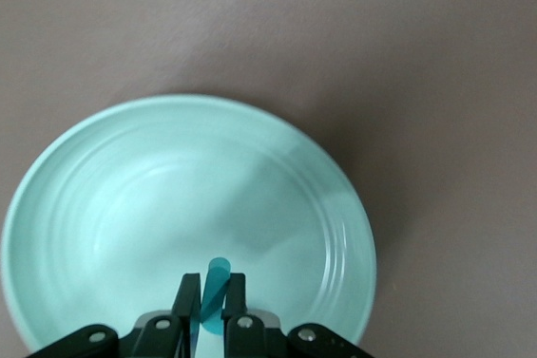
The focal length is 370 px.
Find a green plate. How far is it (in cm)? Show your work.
Pixel: (162, 185)
Edge pixels: (5, 224), (365, 216)
Span in the image = sqrt((365 - 5)**2 + (224 - 216)**2) = 360 px
True span ~ 18.2 cm
Depth = focal length * true span / span in the image = 370 * 18.2 / 360 = 18.7 cm
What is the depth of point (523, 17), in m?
0.186
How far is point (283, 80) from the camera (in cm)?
19.4
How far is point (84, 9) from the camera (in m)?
0.187
